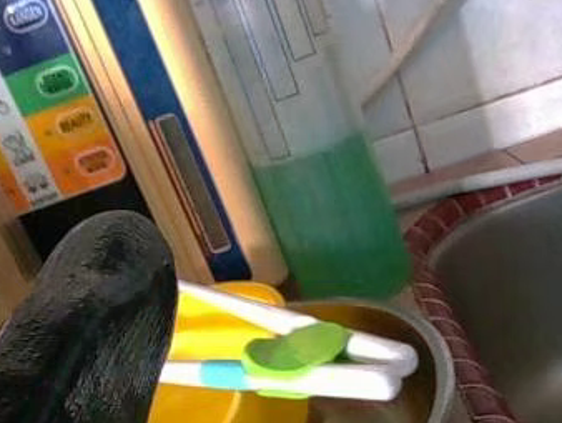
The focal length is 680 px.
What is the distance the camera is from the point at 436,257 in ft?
1.318

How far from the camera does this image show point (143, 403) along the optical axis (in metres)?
0.089

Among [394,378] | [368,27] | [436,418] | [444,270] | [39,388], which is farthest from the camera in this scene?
[368,27]

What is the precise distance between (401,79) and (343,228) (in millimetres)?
208

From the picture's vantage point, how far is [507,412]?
0.238 metres

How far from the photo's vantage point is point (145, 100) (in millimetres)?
315

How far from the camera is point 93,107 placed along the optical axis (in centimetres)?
31.6

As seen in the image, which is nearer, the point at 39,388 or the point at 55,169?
the point at 39,388

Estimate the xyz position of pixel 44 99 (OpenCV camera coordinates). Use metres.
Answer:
(-0.106, -0.050, 0.315)

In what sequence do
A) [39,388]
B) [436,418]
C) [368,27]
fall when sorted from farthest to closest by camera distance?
[368,27]
[436,418]
[39,388]

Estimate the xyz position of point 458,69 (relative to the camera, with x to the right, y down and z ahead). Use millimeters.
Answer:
(131, -105, 492)

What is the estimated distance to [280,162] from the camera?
317 mm

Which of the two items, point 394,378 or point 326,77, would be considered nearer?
point 394,378

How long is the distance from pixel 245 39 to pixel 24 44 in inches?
3.83

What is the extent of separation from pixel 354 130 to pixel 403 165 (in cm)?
19.7

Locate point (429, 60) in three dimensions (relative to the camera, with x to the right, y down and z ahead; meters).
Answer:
(0.110, -0.110, 0.490)

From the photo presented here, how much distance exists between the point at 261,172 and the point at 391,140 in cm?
20.8

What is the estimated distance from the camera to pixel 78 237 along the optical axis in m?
0.095

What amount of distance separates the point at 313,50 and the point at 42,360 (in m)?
0.254

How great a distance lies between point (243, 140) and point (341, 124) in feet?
0.153

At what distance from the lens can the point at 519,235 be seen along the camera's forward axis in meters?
0.427

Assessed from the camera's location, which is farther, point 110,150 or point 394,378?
point 110,150

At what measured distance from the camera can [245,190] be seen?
0.329 meters
